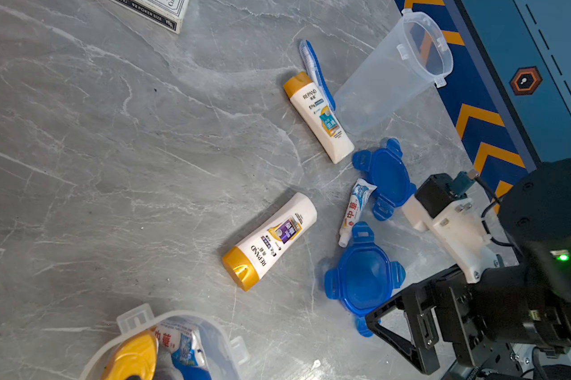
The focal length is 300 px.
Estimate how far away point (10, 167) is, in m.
0.250
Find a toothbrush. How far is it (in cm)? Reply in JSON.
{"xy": [314, 70], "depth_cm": 42.4}
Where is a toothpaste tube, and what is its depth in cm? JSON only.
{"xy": [356, 210], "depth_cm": 39.8}
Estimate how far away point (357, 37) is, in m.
0.509
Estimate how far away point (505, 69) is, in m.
0.543
